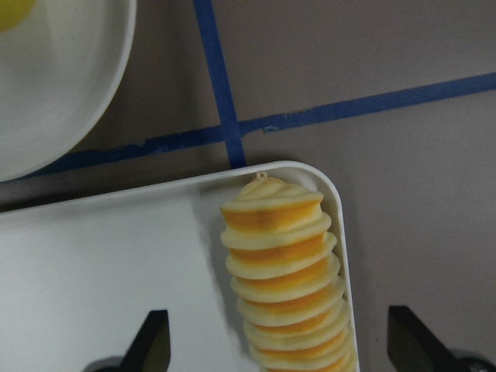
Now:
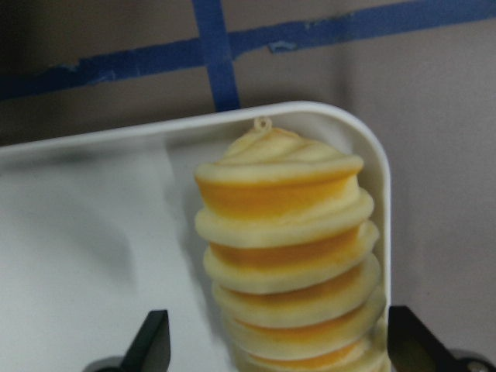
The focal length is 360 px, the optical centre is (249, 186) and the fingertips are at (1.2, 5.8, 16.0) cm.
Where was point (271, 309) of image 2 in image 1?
[271, 289]
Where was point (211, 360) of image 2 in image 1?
[226, 348]
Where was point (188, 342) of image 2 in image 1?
[210, 333]
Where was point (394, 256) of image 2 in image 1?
[351, 259]
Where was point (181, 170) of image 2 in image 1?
[208, 206]
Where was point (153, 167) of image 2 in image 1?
[190, 206]
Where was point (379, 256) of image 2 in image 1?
[340, 257]
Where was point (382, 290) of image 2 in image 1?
[343, 278]
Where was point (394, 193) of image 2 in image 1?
[346, 215]
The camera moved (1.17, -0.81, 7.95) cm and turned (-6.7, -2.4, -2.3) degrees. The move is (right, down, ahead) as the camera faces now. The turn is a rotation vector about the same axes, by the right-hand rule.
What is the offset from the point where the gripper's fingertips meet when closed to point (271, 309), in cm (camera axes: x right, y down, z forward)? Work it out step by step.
Same point in image 1: (271, 289)
Lens distortion: small
With the camera's turn undone = (271, 289) rotated by (6.7, 2.4, 2.3) degrees = (282, 246)
Disparity in y = 246 - 309 = -63 px
Pixels from centre = 246 - 186 = 60 px
Depth = (focal length * move down - pixels from centre * move ahead) / disparity = (360 * (-0.81) - 60 * 7.95) / (-63) = (-291.6 - 477) / (-63) = -768.6 / (-63) = 12.2 cm
Right of the camera = (x - centre x) * depth / focal length = (271 - 249) * 12.2 / 360 = 0.7 cm
Down from the camera = (y - centre y) * depth / focal length = (309 - 186) * 12.2 / 360 = 4.2 cm
Offset = (right, down, depth) - fingertips = (0.7, 4.2, 12.2) - (1.2, 5.8, 16.0) = (-0.5, -1.6, -3.8) cm
Would the fingertips close on that exact spot? no
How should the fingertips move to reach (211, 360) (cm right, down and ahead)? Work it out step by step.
Same point in image 1: (226, 348)
Lens distortion: small
With the camera's turn undone = (226, 348) rotated by (6.7, 2.4, 2.3) degrees = (236, 299)
Disparity in y = 299 - 360 = -61 px
Pixels from centre = 299 - 186 = 113 px
Depth = (focal length * move down - pixels from centre * move ahead) / disparity = (360 * (-0.81) - 113 * 7.95) / (-61) = (-291.6 - 898.35) / (-61) = -1189.95 / (-61) = 19.5 cm
Right of the camera = (x - centre x) * depth / focal length = (211 - 249) * 19.5 / 360 = -2.1 cm
Down from the camera = (y - centre y) * depth / focal length = (360 - 186) * 19.5 / 360 = 9.4 cm
Offset = (right, down, depth) - fingertips = (-2.1, 9.4, 19.5) - (1.2, 5.8, 16.0) = (-3.3, 3.6, 3.5) cm
Would the fingertips close on that exact spot? no
